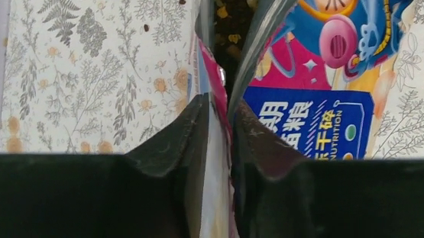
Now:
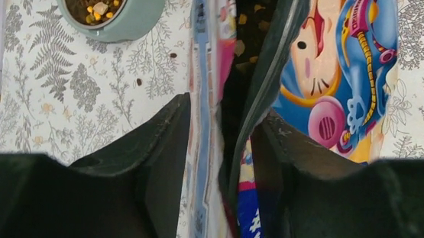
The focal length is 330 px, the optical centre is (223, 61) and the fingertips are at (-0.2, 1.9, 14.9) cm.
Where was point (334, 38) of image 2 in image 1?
out of view
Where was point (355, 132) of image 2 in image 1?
[365, 59]
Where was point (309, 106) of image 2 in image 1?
[322, 20]
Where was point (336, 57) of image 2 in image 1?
out of view
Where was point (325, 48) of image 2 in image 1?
out of view
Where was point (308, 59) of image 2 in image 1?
out of view
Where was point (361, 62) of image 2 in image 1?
out of view
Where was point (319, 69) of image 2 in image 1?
out of view
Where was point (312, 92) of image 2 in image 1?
[326, 7]
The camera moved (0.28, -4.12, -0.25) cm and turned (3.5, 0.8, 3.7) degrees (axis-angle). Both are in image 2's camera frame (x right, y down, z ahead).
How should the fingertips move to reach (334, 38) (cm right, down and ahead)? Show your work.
In image 1: out of view, so can't triangulate
Estimated depth ≈ 21.0 cm
Right of the camera = (x - centre x) * depth / focal length = (334 - 223) * 21.0 / 330 = 7.1 cm
Down from the camera = (y - centre y) * depth / focal length = (38 - 61) * 21.0 / 330 = -1.5 cm
Offset = (right, down, depth) - fingertips = (7.1, -1.5, 21.0) - (-0.2, 1.9, 14.9) = (7.3, -3.4, 6.1) cm
Is that point where the fingertips would close? no
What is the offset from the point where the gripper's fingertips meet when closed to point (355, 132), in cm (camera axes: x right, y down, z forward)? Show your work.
In image 1: (365, 59)
Lens distortion: small
With the camera's turn undone = (365, 59) rotated by (-3.5, -0.8, -3.7) degrees = (360, 70)
Disparity in y = 70 - 132 = -62 px
Pixels from centre = 70 - 61 = 9 px
Depth = (focal length * move down - pixels from centre * move ahead) / disparity = (330 * (-4.12) - 9 * (-0.25)) / (-62) = (-1359.6 - (-2.25)) / (-62) = -1357.35 / (-62) = 21.9 cm
Right of the camera ≈ 8.9 cm
Down from the camera ≈ 4.8 cm
Offset = (right, down, depth) - fingertips = (8.9, 4.8, 21.9) - (-0.2, 1.9, 14.9) = (9.1, 2.9, 7.0) cm
Is that point where the fingertips would close? no
